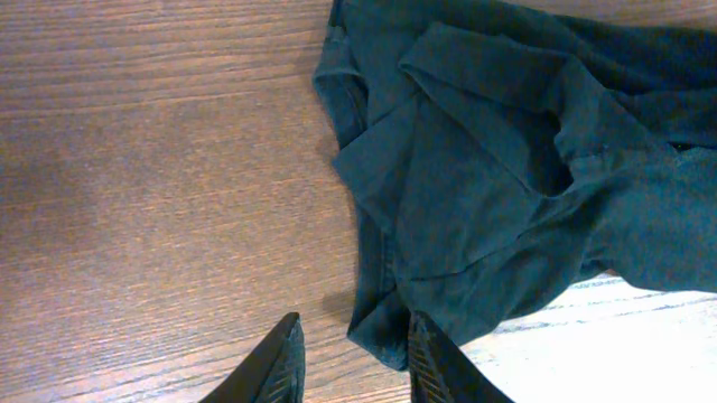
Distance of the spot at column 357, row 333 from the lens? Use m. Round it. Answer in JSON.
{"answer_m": 0.20}

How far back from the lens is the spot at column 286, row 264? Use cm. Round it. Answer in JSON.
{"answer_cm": 20}

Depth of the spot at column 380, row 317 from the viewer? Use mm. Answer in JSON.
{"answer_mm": 201}

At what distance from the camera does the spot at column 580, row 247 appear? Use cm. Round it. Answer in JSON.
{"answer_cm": 20}

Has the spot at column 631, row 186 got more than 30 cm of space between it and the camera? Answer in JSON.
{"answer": false}

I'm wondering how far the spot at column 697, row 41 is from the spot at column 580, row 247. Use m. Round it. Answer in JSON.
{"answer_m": 0.16}

